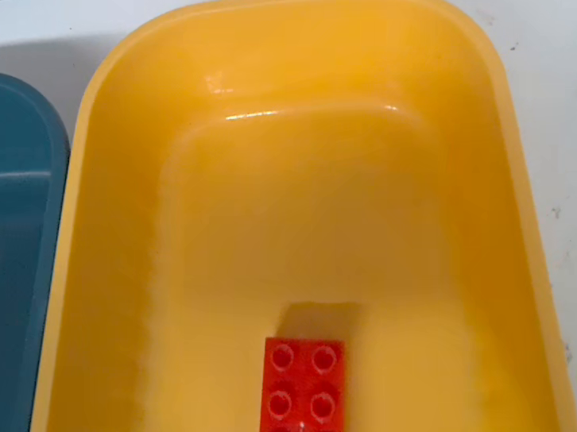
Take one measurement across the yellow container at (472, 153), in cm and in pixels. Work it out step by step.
Real span: about 16.4 cm
Opposite edges: (36, 404), (554, 311)
Span in the image = sqrt((554 - 36)^2 + (404 - 311)^2) = 526 px
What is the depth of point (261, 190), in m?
0.257
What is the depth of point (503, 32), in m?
0.277
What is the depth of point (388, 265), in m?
0.237
